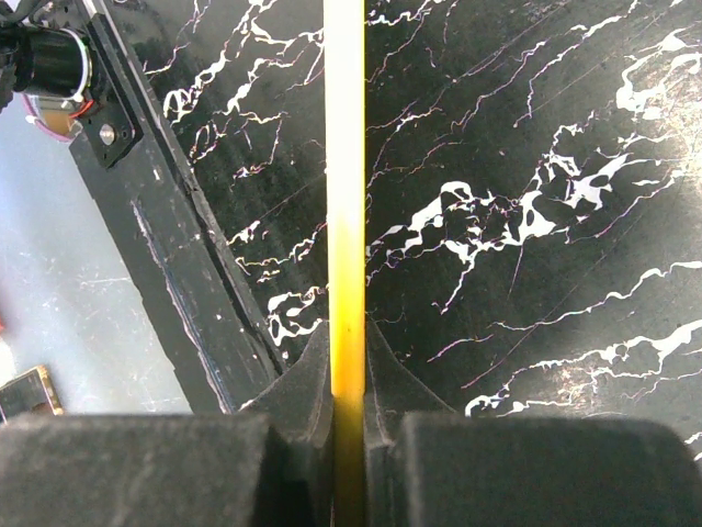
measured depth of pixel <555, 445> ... 3.3 cm
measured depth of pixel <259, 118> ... 38.0 cm
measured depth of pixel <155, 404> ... 53.1 cm
